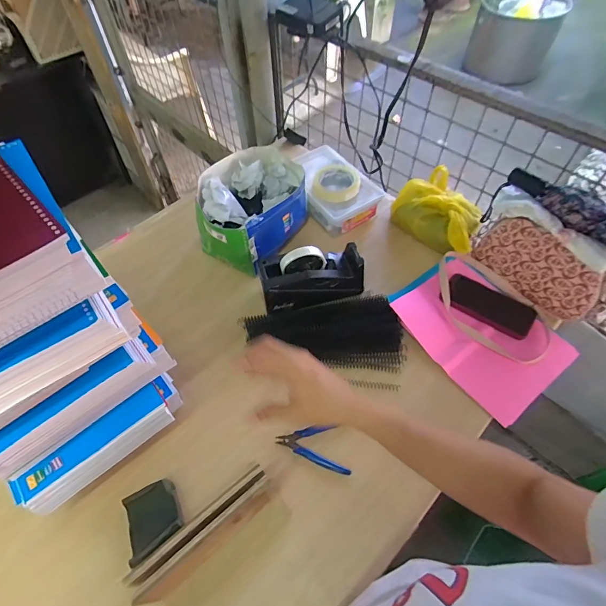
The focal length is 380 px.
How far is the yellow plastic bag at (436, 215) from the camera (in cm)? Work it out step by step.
Endpoints: (394, 200), (471, 250)
Physical size ~ 19.8 cm
Apparent size = sqrt((471 - 394)**2 + (250 - 200)**2) = 92 px
Distance = focal length * physical size / apparent size = 380 * 19.8 / 92 = 81.8 cm
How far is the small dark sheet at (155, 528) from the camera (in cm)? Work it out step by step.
Endpoints: (168, 479), (131, 568)
Physical size ~ 13.7 cm
Apparent size = sqrt((168 - 131)**2 + (568 - 479)**2) = 96 px
Distance = focal length * physical size / apparent size = 380 * 13.7 / 96 = 54.2 cm
